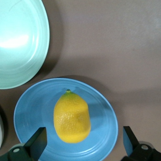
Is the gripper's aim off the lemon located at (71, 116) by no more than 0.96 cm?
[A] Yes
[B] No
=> [B]
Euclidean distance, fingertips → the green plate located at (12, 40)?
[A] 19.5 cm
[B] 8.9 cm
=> [A]
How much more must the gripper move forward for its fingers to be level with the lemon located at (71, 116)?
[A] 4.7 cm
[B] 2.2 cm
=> [B]
